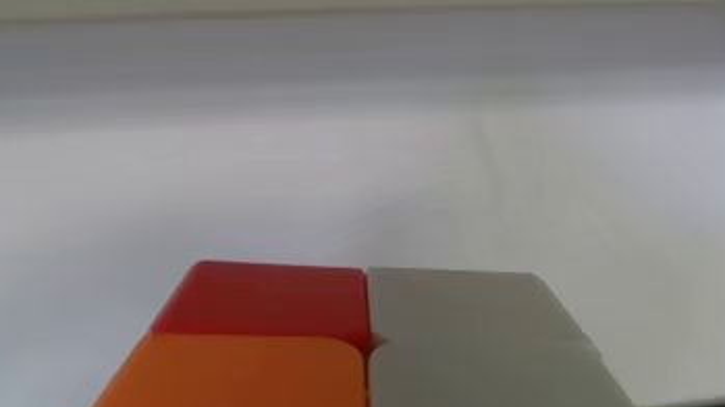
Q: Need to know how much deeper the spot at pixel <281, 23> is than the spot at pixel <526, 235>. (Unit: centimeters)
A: 4.5 cm
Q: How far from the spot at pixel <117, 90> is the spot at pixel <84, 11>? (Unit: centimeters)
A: 4.8 cm
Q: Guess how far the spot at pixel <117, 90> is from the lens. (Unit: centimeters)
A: 29.5 cm
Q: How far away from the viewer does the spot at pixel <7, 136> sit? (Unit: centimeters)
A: 27.4 cm
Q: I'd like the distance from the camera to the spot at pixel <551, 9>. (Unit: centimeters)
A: 36.9 cm
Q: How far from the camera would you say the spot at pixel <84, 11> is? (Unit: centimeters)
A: 31.2 cm
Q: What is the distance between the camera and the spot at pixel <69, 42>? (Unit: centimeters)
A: 30.6 cm
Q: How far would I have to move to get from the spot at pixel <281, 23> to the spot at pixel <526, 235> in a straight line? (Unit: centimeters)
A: 15.3 cm
